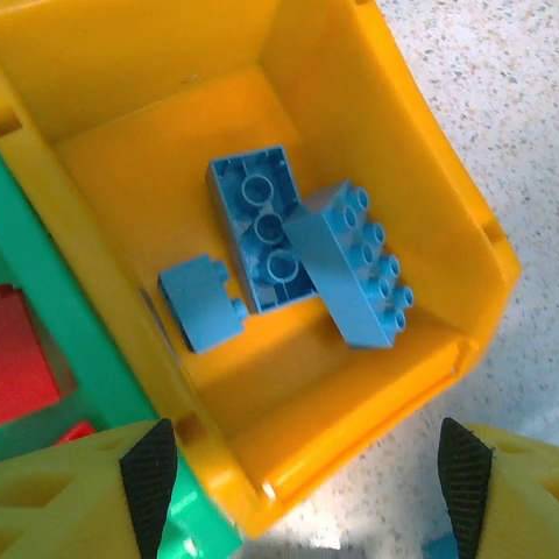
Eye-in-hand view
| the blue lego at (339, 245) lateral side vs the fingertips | right |
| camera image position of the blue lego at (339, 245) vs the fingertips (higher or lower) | higher |
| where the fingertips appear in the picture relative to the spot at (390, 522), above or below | above |
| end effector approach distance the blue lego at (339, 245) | 8.5 centimetres |
